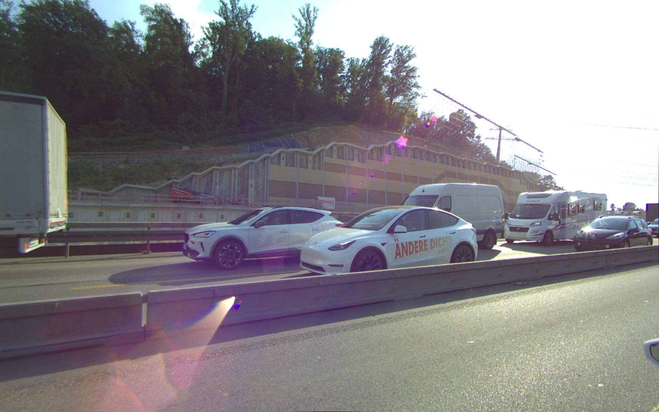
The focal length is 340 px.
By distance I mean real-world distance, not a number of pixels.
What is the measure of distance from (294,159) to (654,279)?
161ft

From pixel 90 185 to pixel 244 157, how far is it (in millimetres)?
19578

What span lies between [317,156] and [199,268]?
165ft

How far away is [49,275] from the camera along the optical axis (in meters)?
6.96

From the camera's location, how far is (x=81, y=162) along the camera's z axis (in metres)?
46.3

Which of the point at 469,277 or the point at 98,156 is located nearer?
the point at 469,277

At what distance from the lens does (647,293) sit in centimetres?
651

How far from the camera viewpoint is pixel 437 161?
253 feet

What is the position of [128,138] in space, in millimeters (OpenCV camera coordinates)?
(-37053, -12198, 61674)

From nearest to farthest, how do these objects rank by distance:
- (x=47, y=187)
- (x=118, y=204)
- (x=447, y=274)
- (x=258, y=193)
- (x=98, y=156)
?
1. (x=447, y=274)
2. (x=47, y=187)
3. (x=118, y=204)
4. (x=258, y=193)
5. (x=98, y=156)

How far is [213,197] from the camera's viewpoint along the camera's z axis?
46.6 metres

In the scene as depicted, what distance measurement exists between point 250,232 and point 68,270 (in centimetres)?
395

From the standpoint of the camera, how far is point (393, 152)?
69.8 m

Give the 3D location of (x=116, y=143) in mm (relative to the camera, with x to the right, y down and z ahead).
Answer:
(-38816, -11193, 60887)

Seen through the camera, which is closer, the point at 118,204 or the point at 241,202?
the point at 118,204

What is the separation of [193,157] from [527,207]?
157 feet

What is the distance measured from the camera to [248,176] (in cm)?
4941

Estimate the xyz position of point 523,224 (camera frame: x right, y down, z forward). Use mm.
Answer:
(9411, 765, 16562)

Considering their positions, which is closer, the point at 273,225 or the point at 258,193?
the point at 273,225

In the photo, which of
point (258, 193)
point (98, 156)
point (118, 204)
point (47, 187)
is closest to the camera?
point (47, 187)

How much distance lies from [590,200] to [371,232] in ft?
59.3

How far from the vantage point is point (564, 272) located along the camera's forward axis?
8706 millimetres

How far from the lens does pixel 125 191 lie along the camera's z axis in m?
41.6
